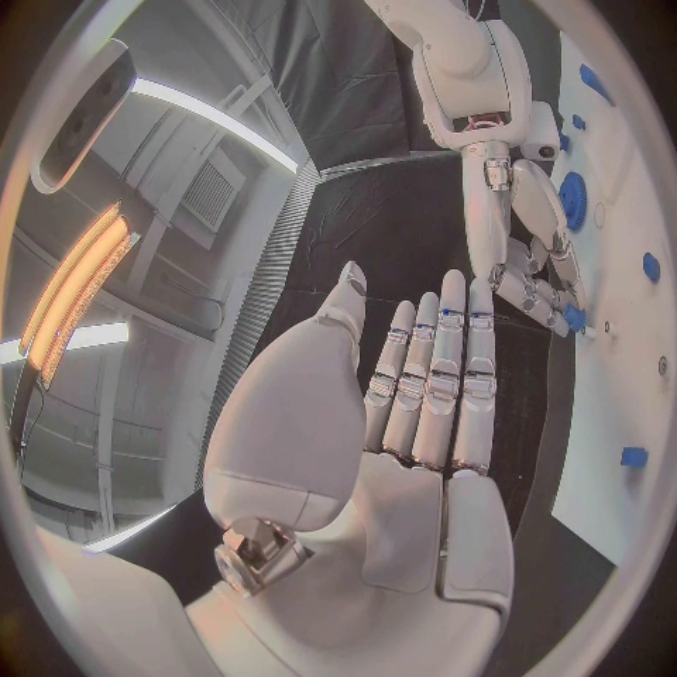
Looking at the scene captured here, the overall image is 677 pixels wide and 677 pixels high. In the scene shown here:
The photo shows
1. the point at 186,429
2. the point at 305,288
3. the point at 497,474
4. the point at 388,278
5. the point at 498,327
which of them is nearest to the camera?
the point at 497,474

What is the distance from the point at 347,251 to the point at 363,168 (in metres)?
0.58

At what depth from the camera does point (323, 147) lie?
1092 millimetres

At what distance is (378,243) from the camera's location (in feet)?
2.96

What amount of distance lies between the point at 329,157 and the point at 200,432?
7.131ft

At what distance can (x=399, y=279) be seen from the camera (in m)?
0.80

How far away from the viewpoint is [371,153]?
3.349 ft

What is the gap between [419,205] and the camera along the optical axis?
834mm

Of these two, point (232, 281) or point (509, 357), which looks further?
point (232, 281)

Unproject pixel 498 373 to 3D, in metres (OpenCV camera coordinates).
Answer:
(0.568, 0.094, 0.548)

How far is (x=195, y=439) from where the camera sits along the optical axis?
1.43m

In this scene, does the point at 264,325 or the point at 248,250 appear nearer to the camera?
the point at 264,325

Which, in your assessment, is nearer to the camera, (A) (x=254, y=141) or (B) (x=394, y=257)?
(B) (x=394, y=257)

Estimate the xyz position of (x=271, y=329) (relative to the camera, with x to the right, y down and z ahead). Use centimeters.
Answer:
(-45.7, -6.0, 118.9)

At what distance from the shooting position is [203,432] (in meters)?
1.42

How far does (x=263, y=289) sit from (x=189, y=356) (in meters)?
1.04

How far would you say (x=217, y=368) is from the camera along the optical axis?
1.53 metres

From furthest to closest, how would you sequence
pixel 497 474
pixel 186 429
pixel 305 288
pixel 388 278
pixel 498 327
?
pixel 186 429 → pixel 305 288 → pixel 388 278 → pixel 498 327 → pixel 497 474

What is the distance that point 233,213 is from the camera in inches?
74.60

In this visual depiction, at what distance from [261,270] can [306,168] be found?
92.8 cm

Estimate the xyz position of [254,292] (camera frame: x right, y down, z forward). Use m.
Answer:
(-0.715, -0.316, 1.450)

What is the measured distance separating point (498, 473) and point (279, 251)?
1660 millimetres

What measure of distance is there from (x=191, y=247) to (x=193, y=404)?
1363mm
